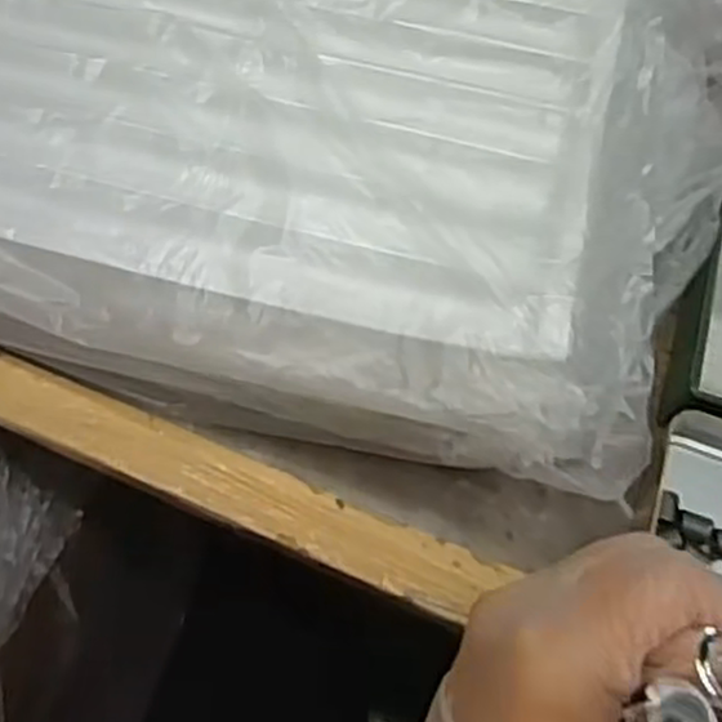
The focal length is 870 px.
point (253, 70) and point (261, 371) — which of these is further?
point (253, 70)

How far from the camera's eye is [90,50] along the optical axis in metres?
0.369

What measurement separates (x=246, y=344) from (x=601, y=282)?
0.126m

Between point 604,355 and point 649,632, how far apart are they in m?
0.094

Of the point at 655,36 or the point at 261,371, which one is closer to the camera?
the point at 261,371

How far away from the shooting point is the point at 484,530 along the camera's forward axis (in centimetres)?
41.3

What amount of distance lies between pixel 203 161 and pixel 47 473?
11.88 inches

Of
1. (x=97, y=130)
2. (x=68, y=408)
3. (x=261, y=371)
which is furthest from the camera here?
(x=68, y=408)

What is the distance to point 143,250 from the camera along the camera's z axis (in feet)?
1.078

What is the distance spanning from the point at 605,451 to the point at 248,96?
193 millimetres

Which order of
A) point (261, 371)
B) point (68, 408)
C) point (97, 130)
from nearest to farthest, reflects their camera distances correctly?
point (261, 371), point (97, 130), point (68, 408)

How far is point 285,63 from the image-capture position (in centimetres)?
36.0

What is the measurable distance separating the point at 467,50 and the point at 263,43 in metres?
0.092

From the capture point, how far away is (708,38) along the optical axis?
47.4 centimetres

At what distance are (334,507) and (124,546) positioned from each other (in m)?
0.391

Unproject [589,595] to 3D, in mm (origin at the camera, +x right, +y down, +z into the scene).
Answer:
(55, 55, 243)

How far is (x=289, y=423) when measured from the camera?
1.319ft

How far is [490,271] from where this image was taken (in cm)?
30.8

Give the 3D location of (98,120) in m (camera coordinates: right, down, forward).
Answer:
(-0.114, -0.104, 0.354)

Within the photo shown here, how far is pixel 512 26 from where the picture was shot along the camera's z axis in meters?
0.383

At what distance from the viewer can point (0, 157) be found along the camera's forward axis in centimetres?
34.4

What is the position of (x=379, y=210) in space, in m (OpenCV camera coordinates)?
(0.006, -0.059, 0.333)
